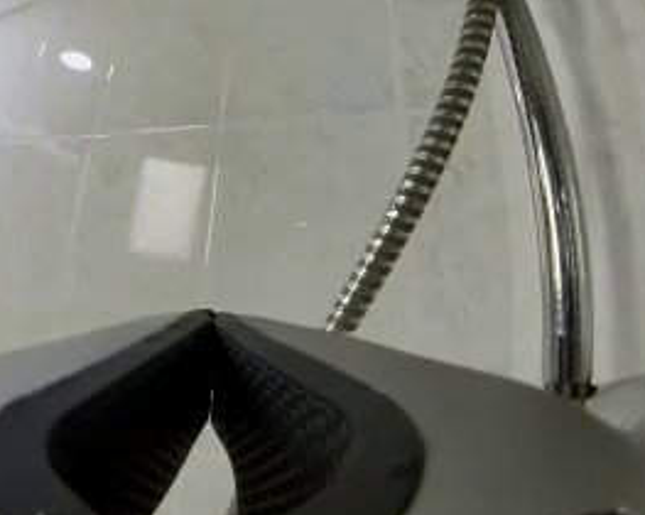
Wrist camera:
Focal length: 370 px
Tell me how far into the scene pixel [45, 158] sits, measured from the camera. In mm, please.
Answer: 503 mm
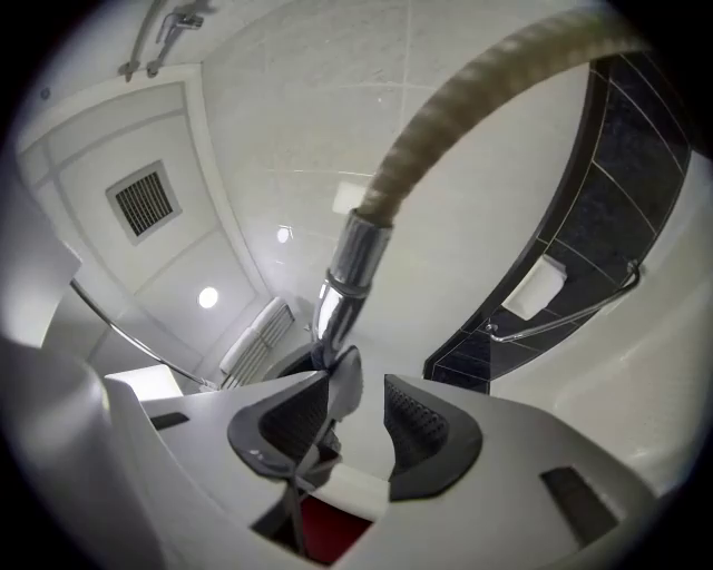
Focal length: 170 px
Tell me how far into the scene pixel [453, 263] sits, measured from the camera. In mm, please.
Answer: 480 mm
